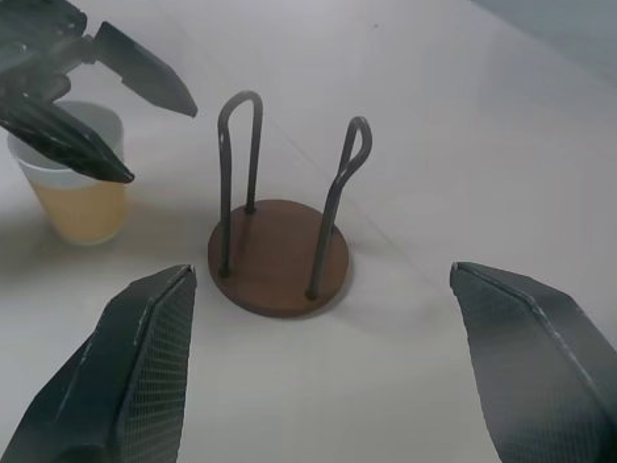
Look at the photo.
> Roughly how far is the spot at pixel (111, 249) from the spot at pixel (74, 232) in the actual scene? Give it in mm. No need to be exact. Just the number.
28
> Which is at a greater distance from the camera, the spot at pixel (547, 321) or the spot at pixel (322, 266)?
spot at pixel (322, 266)
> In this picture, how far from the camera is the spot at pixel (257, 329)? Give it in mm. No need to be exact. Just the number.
343
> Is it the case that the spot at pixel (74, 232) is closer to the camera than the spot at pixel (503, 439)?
no
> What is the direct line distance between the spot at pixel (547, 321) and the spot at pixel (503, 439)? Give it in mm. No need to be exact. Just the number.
22
